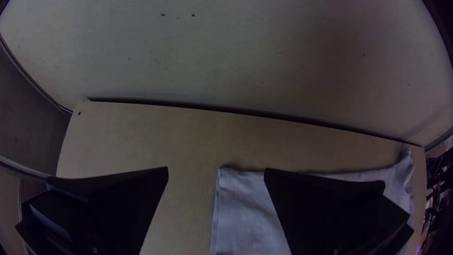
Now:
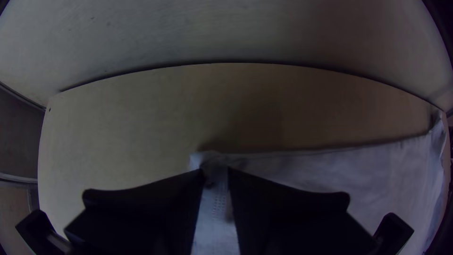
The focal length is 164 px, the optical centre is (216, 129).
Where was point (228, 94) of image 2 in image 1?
[241, 135]
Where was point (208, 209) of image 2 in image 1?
[224, 205]
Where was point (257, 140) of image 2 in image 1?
[256, 165]
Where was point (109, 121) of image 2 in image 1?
[154, 140]
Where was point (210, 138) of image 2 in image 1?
[229, 161]
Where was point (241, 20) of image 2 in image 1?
[257, 89]
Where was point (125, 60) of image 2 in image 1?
[166, 94]
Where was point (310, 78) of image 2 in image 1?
[293, 129]
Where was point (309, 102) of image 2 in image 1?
[290, 144]
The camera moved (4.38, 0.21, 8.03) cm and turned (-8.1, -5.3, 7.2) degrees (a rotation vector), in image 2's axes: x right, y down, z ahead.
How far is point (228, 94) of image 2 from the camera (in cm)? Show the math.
In image 1: (241, 135)
Lens distortion: small
With the camera's turn undone = (241, 135) rotated by (8.1, 5.3, -7.2) degrees = (256, 107)
Shift in x = 256 - 228 = 28 px
Pixels from centre = 256 - 216 = 40 px
Depth = (focal length * move right - pixels from centre * move ahead) / shift = (164 * 4.38 - 40 * 8.03) / 28 = (718.32 - 321.2) / 28 = 397.12 / 28 = 14.2 cm
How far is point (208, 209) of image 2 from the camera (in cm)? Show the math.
In image 1: (224, 205)
Lens distortion: too large to triangulate
Estimated depth: about 11.2 cm
